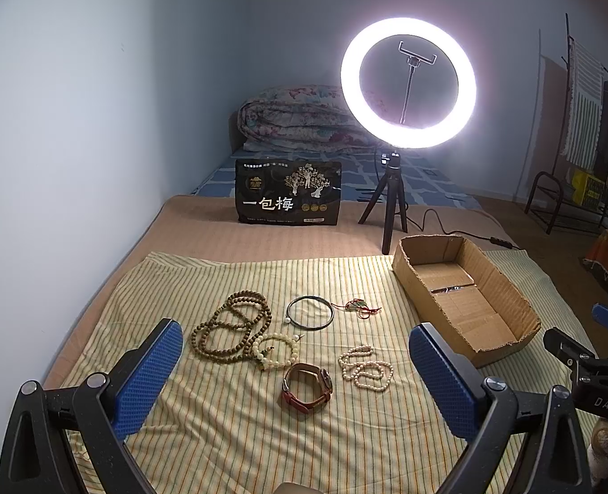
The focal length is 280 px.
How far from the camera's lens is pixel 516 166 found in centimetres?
166.6

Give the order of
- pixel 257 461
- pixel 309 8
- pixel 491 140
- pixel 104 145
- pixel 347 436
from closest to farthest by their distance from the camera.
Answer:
1. pixel 257 461
2. pixel 347 436
3. pixel 104 145
4. pixel 309 8
5. pixel 491 140

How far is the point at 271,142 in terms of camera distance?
121.3cm

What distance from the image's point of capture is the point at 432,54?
0.363m

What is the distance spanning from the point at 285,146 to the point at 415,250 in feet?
3.047

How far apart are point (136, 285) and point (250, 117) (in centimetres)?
97.5

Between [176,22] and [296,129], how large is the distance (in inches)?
29.65

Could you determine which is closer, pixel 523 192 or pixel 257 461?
pixel 257 461

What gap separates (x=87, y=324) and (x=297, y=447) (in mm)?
363

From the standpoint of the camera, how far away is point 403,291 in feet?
1.468

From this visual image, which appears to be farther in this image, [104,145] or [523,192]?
[523,192]

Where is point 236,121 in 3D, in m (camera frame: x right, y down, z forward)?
(-0.302, -0.575, 1.141)

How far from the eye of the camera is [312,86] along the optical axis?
1.137 meters

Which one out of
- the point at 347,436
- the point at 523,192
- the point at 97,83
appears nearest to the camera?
the point at 347,436

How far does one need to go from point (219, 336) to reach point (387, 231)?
38.4cm

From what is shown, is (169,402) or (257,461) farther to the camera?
(169,402)

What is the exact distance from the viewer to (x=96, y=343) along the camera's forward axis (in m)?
0.305

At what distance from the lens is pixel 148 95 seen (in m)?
0.504

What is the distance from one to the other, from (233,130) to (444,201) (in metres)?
0.959

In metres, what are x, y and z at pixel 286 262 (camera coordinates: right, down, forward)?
(-0.032, 0.029, 0.499)

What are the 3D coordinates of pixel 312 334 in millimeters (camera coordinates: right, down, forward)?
(13, 120, 370)

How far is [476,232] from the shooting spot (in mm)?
644

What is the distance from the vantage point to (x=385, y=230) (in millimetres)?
554
